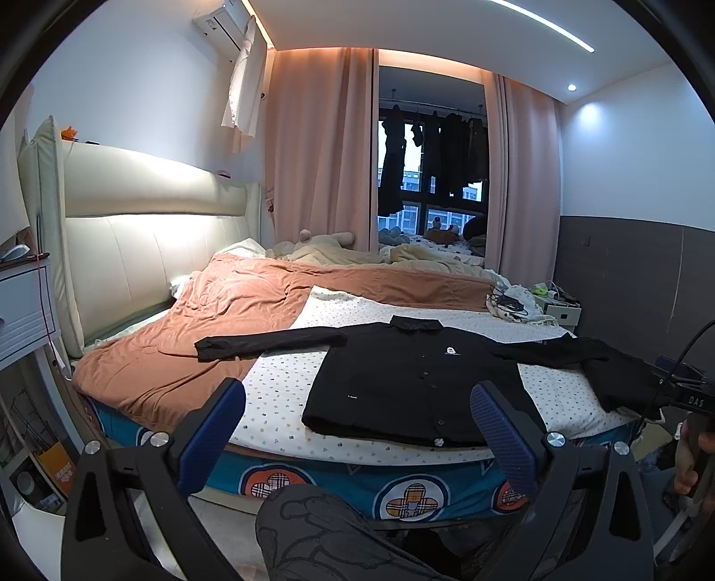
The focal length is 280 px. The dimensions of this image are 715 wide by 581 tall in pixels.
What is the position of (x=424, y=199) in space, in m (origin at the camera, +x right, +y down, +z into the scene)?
(0.716, -1.078, 2.672)

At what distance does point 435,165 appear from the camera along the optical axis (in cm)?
224.2

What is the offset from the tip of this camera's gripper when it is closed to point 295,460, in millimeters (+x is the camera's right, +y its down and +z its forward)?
(-104, 238, 279)

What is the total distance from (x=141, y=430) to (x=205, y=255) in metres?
1.023

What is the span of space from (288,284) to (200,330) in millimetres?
473

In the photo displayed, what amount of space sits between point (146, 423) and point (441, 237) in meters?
2.658

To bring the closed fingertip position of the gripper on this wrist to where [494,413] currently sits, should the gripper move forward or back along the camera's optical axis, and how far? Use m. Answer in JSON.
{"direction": "back", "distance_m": 0.041}

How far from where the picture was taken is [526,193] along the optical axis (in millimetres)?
1728

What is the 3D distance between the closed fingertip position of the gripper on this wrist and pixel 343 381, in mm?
455

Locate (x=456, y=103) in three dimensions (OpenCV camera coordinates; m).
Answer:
(0.979, -1.938, 2.018)

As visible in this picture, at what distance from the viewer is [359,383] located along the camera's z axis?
22.20 inches

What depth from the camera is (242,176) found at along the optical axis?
1.724 m

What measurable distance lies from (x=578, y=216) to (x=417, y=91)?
1837mm

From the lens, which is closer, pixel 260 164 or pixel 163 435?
pixel 163 435

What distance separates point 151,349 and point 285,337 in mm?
399

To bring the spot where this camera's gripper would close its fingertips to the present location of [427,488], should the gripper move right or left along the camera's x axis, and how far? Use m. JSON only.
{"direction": "right", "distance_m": 0.134}

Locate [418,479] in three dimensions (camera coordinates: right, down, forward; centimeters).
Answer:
(11.3, 31.9, 41.0)

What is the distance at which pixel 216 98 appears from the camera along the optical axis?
115.8 cm

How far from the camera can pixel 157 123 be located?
0.791 m

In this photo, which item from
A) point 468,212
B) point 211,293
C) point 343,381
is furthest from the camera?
point 468,212

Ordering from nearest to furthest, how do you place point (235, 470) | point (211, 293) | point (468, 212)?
point (235, 470)
point (211, 293)
point (468, 212)

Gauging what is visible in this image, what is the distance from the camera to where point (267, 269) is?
122.8cm

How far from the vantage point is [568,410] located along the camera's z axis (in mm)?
458

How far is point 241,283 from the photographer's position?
1.057 m

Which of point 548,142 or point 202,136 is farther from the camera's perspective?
point 548,142

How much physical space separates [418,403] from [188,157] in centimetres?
153.5

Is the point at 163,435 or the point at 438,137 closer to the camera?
the point at 163,435
